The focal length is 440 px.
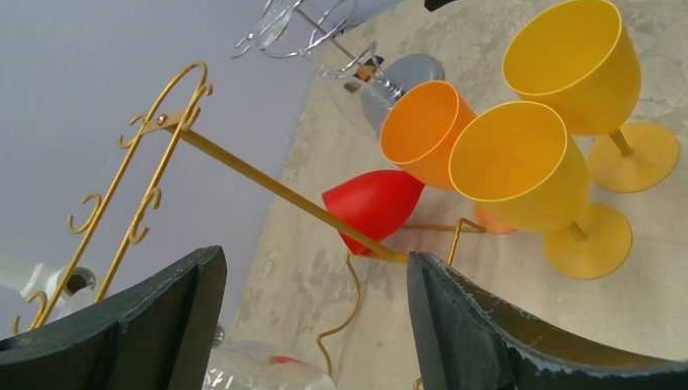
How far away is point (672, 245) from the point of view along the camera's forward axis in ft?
1.155

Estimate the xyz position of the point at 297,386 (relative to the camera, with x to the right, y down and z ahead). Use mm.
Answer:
(-30, 124, 284)

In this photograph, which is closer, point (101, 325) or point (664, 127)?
point (101, 325)

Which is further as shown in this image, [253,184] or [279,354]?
[253,184]

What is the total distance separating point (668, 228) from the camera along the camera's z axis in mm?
360

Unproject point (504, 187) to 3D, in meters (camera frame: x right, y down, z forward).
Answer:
(0.128, -0.006, 0.351)

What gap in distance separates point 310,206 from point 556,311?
239 millimetres

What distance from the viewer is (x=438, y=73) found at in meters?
0.637

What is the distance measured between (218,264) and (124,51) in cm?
66.6

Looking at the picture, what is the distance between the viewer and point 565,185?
0.281 m

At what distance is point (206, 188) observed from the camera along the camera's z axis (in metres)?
0.746

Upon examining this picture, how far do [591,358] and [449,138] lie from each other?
297 millimetres

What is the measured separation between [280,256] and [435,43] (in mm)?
428

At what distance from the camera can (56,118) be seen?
602 millimetres

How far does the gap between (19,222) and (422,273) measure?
62.2 cm

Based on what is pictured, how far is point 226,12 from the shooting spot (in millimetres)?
818

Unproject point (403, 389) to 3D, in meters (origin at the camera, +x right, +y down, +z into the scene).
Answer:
(0.062, 0.203, 0.460)

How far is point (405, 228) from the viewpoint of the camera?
56.1 centimetres

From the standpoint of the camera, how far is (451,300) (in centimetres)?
9.7

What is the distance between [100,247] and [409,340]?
0.453 metres

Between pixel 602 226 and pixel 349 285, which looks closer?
pixel 602 226

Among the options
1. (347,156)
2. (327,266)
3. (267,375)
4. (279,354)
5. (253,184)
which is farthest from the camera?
(253,184)

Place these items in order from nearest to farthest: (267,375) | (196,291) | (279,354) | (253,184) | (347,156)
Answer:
(196,291), (267,375), (279,354), (347,156), (253,184)
